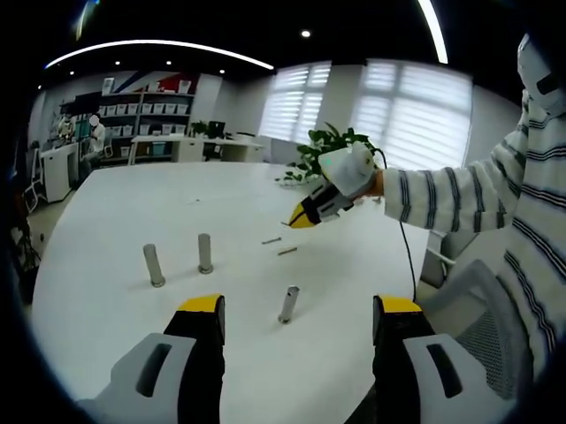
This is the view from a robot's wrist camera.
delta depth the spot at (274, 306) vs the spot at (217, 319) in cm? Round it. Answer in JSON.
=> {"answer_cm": 17}
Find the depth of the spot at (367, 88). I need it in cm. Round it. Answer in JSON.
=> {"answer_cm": 221}
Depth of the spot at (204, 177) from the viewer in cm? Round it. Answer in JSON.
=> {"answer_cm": 73}
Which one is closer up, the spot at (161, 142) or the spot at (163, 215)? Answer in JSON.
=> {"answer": "spot at (163, 215)"}
